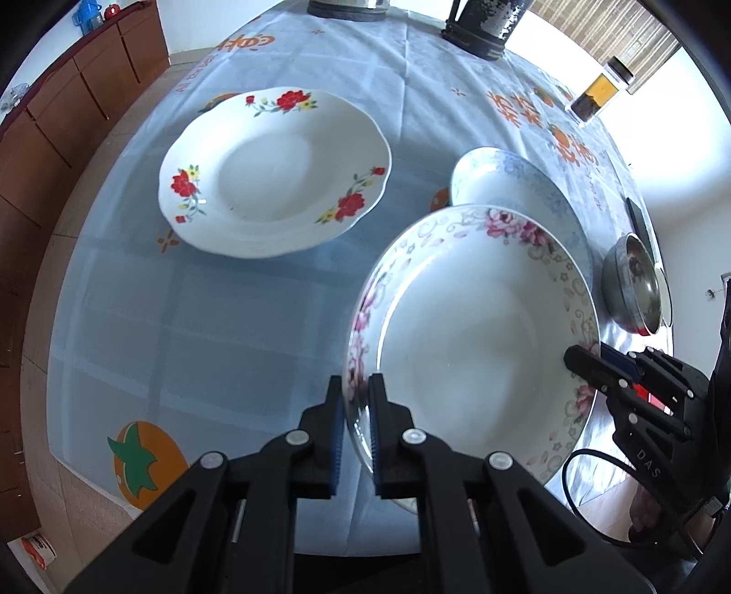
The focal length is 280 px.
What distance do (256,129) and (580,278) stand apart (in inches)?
11.03

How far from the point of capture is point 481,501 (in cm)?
6.1

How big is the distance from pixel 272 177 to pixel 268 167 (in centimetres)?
1.2

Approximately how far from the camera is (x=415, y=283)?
0.146 m

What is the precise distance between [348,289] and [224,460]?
143mm

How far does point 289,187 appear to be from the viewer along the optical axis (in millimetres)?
196

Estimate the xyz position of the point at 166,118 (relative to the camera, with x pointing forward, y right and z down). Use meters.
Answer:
(0.195, -0.208, -0.212)

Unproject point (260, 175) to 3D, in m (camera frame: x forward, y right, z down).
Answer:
(0.194, -0.078, -0.109)

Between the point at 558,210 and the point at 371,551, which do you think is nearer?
the point at 371,551

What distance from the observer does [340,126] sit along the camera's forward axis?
0.201 m

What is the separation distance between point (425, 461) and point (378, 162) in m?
0.194

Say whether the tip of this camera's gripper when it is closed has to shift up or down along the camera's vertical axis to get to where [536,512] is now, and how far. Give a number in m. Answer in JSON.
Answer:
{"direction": "down", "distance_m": 0.017}

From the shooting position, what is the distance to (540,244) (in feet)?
0.473

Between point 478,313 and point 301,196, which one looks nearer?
point 478,313

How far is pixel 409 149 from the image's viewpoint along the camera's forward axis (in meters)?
0.230

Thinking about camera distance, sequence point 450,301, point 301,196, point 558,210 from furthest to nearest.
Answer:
1. point 558,210
2. point 301,196
3. point 450,301

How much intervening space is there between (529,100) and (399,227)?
436 millimetres

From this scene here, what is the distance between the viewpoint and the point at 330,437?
0.264ft

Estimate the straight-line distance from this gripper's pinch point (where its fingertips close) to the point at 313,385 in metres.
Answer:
0.054

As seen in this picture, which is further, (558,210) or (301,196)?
(558,210)

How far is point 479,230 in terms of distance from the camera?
5.60 inches

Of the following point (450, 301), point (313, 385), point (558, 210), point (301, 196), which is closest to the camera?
point (450, 301)

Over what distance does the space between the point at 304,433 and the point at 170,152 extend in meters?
0.226

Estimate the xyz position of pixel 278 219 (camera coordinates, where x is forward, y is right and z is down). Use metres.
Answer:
(0.188, -0.057, -0.067)

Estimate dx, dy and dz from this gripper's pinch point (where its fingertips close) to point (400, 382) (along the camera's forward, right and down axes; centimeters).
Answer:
(1.1, 2.3, 0.2)

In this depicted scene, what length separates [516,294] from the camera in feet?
0.523

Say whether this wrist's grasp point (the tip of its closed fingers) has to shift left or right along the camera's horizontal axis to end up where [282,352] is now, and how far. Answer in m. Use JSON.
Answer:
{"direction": "left", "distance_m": 0.049}
